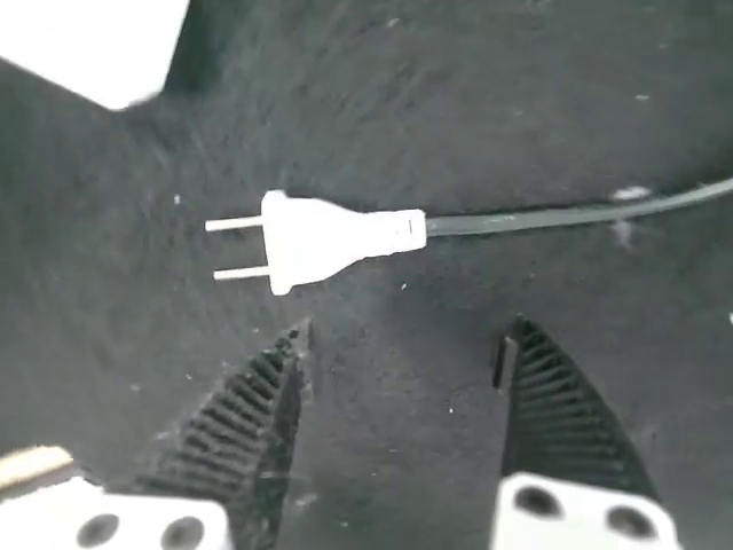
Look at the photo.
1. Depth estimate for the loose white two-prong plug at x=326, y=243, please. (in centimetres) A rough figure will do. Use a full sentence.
Along the camera's viewing axis, the loose white two-prong plug at x=326, y=243 is 13 centimetres out.
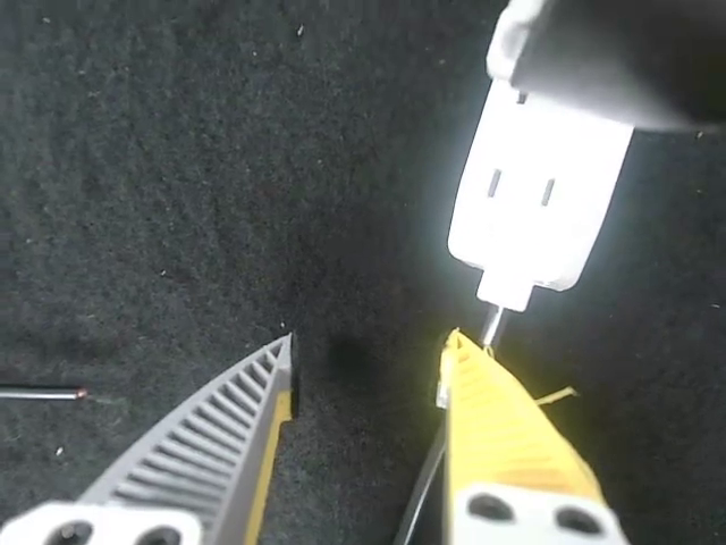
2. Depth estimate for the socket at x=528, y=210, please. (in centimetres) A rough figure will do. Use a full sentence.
Along the camera's viewing axis, the socket at x=528, y=210 is 11 centimetres out.
